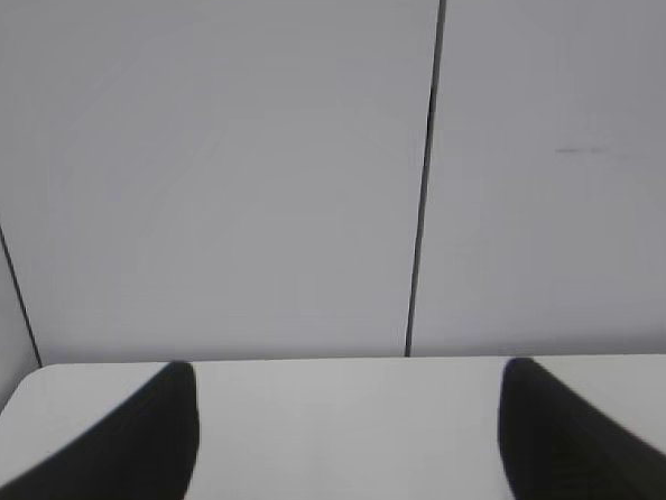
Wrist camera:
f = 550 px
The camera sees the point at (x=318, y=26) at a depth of 42.9 cm.
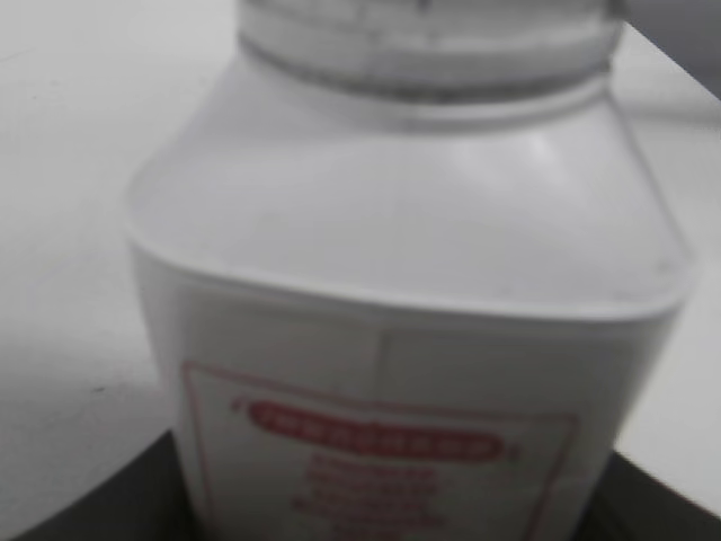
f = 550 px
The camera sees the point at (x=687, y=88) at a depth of 32.9 cm.
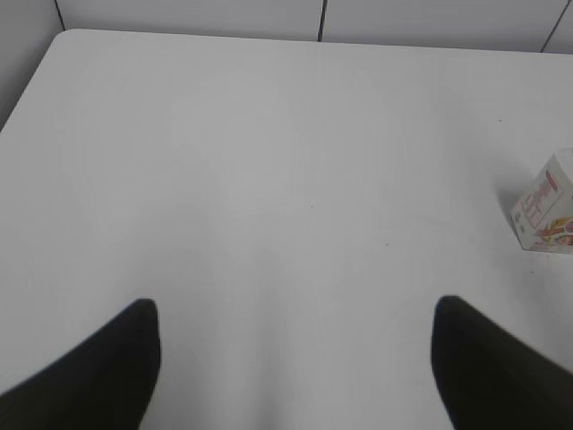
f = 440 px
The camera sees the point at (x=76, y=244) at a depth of 41.2 cm.
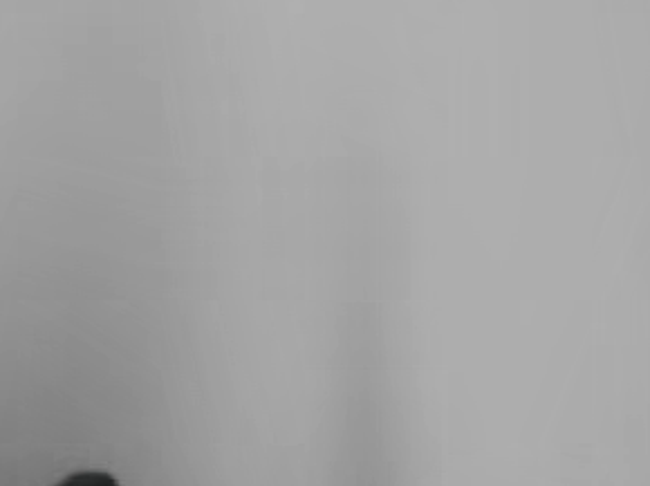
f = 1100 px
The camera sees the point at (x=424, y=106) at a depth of 39.6 cm.
